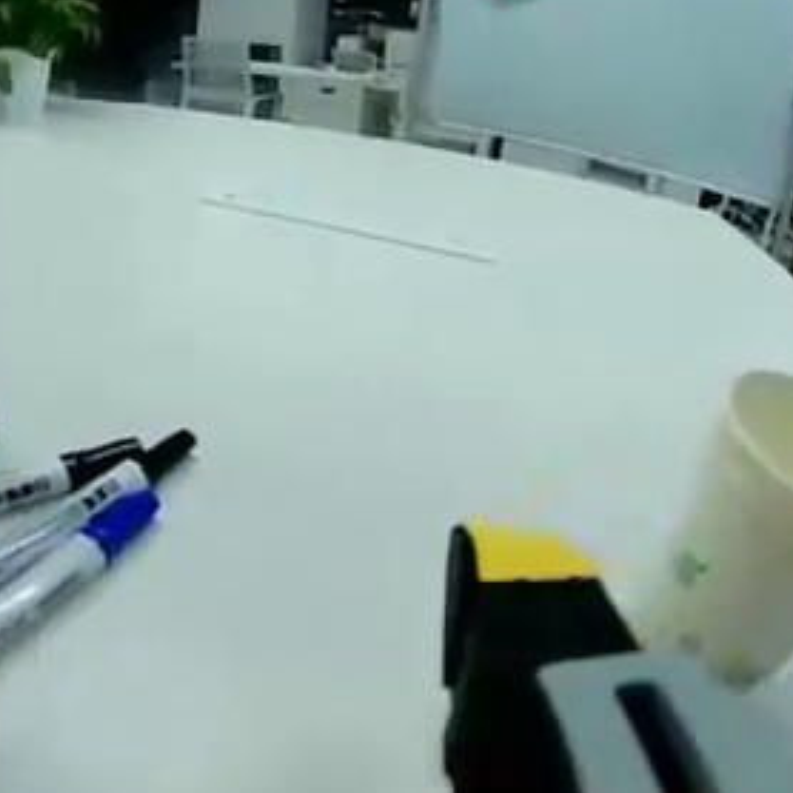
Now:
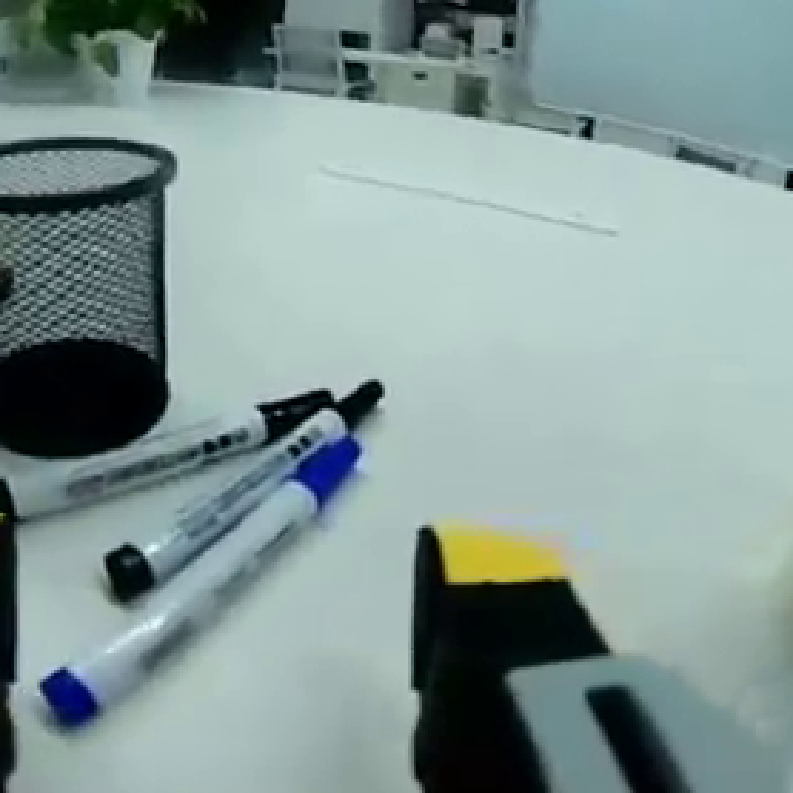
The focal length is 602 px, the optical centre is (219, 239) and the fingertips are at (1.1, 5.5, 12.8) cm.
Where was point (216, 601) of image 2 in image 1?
out of view
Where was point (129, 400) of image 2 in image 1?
out of view
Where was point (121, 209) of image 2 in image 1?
out of view
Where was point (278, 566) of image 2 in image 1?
[62, 615]
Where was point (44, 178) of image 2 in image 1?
out of view
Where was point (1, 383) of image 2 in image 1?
out of view
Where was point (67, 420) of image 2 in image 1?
out of view
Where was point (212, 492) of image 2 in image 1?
[7, 539]
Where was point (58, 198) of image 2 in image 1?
out of view
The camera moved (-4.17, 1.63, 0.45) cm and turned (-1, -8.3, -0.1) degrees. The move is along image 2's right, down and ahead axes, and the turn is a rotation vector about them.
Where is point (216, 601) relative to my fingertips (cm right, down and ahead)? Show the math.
In image 1: out of view, so can't triangulate
Depth ≈ 14.0 cm
Right of the camera ≈ -0.1 cm
Down from the camera ≈ 9.7 cm
Offset = (right, down, depth) - fingertips = (-0.1, 9.7, 14.0) - (1.1, 5.5, 12.8) = (-1.2, 4.2, 1.2) cm
If I closed now, would that point be between the fingertips? no
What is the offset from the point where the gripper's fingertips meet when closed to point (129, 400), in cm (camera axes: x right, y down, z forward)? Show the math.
In image 1: out of view, so can't triangulate
Depth ≈ 20.9 cm
Right of the camera ≈ -3.2 cm
Down from the camera ≈ 5.8 cm
Offset = (right, down, depth) - fingertips = (-3.2, 5.8, 20.9) - (1.1, 5.5, 12.8) = (-4.3, 0.3, 8.1) cm
If I closed now, would that point be between the fingertips? no
